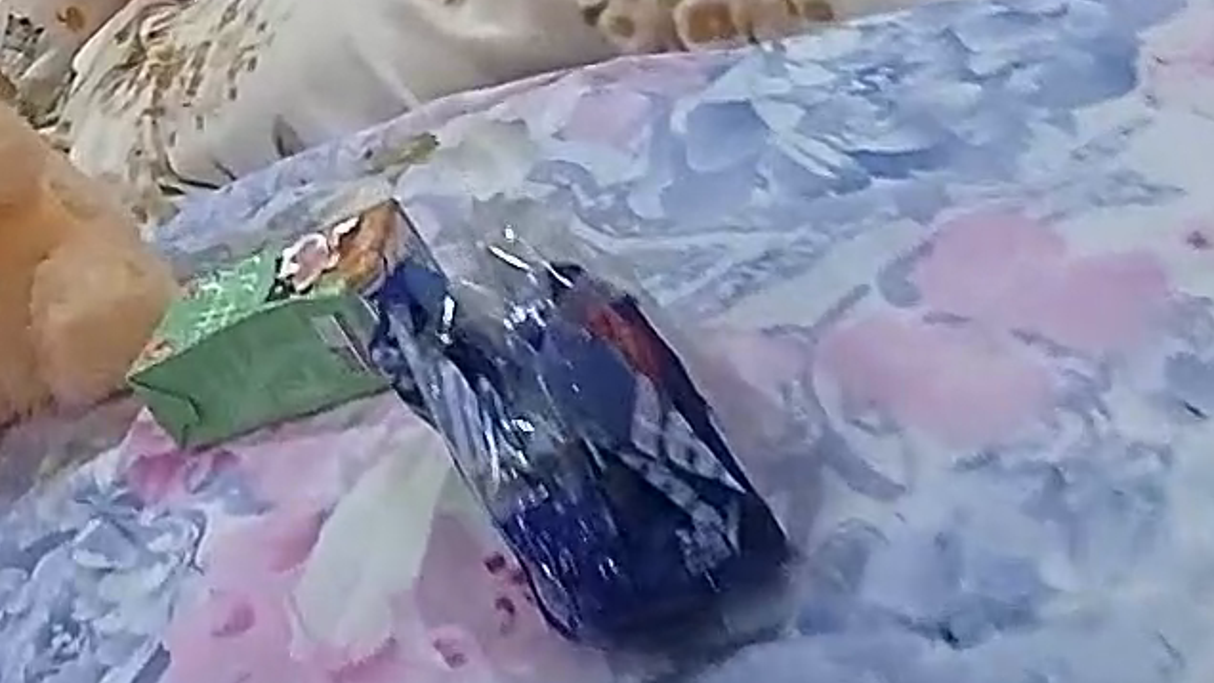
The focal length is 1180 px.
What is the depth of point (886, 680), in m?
0.18
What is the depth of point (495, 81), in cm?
53.4
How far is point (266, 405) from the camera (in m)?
0.32
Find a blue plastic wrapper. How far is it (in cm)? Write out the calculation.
Position in the image: (600, 464)
Endpoints: (461, 474), (663, 340)
Size in the image = sqrt((663 - 461)^2 + (474 - 340)^2) = 242 px
Actual size ≈ 4.2 cm
Distance = focal length * actual size / size in the image = 1180 * 4.2 / 242 = 20.5 cm
